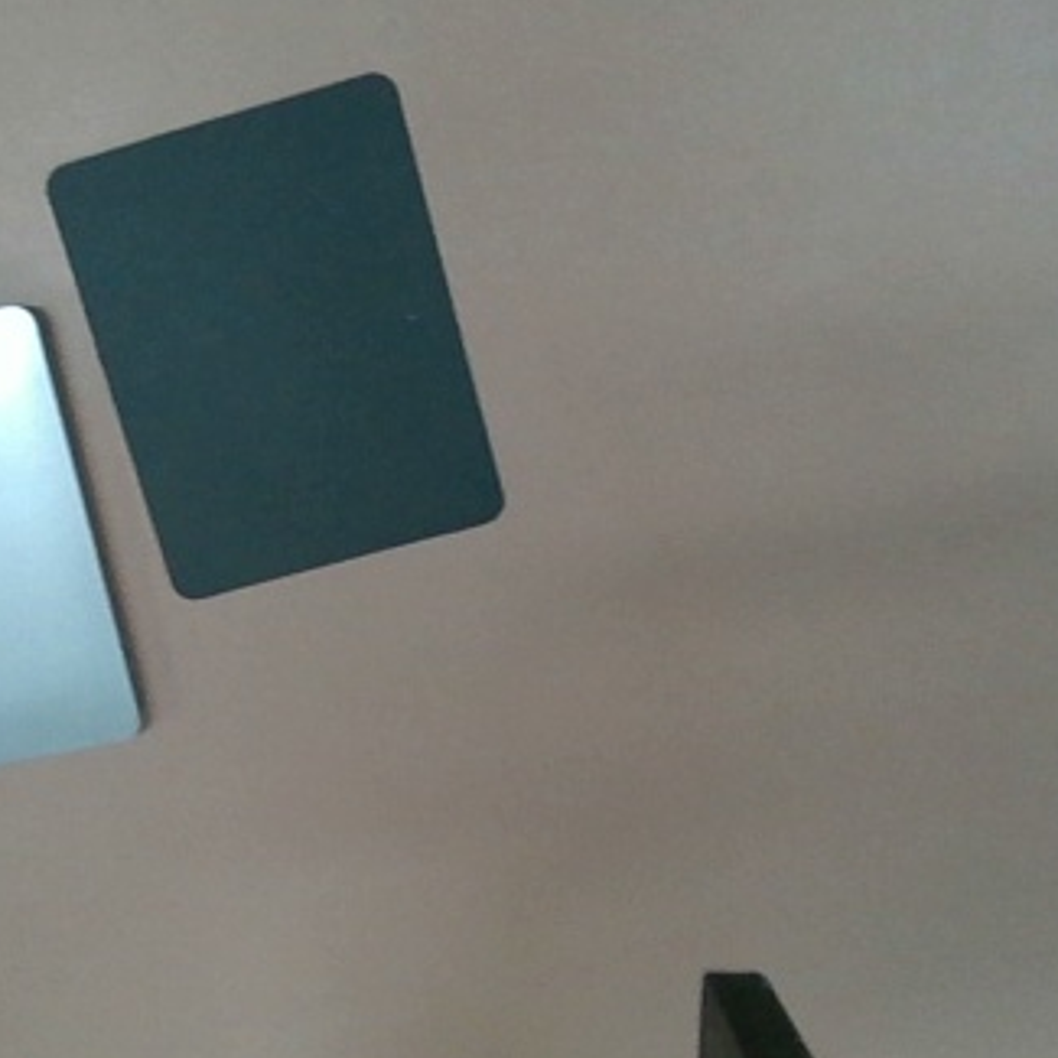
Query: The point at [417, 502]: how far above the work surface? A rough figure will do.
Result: approximately 0 mm
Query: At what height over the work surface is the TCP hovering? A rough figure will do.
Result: approximately 445 mm
